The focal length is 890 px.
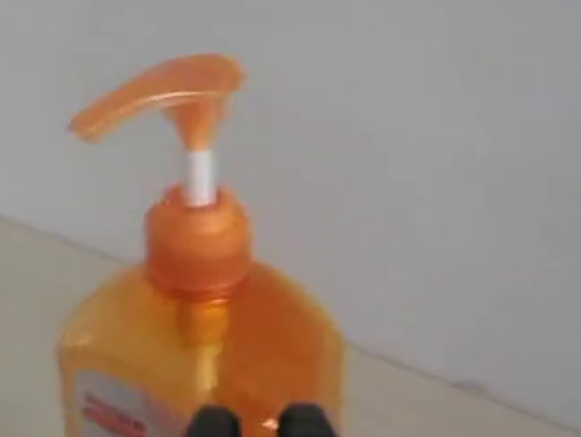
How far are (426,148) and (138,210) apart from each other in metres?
0.248

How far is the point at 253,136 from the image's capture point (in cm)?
58.6

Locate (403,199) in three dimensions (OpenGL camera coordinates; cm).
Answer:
(6.9, 1.2, -55.0)

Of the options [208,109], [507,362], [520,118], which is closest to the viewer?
[208,109]

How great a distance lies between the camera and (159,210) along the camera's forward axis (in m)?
0.312

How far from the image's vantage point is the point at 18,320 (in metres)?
0.633

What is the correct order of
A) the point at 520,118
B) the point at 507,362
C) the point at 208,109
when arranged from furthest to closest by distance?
1. the point at 507,362
2. the point at 520,118
3. the point at 208,109

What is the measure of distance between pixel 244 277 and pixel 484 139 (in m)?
0.237

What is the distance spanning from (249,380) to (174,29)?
33.5cm

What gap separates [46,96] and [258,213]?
0.192 meters

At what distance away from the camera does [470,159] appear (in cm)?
51.7

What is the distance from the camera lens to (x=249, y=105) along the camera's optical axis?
0.577 metres

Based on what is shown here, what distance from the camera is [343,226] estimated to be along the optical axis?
0.581m

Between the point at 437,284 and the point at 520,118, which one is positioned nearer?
the point at 520,118

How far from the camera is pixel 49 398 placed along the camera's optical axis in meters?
0.559

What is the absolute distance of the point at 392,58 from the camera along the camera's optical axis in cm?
51.3

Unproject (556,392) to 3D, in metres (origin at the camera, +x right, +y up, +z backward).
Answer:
(0.165, -0.108, -0.557)

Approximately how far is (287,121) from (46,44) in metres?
0.201

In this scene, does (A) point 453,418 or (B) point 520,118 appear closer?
(B) point 520,118

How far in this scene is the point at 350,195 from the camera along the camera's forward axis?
568mm

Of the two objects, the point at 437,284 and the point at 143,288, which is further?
the point at 437,284

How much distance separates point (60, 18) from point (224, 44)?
13.6 centimetres

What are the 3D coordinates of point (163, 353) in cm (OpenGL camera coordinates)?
(-4.4, -4.6, -30.5)
